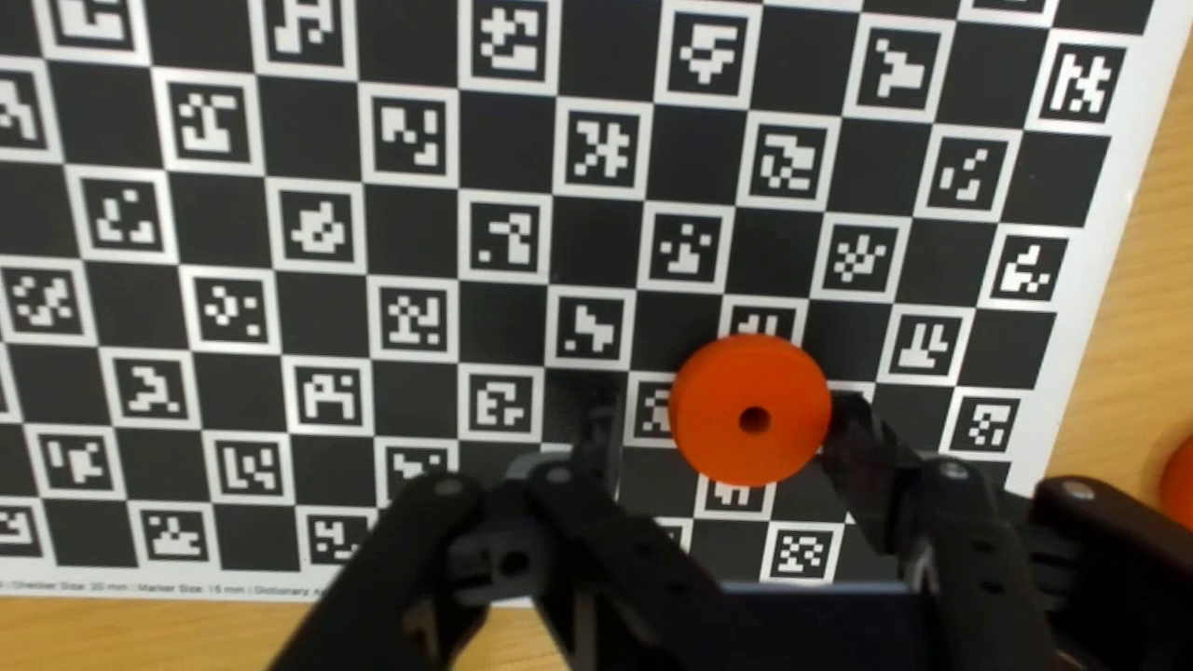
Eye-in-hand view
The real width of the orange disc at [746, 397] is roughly 37 millimetres.
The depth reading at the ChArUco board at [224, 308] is 152 millimetres.
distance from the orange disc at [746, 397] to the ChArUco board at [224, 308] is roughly 118 millimetres
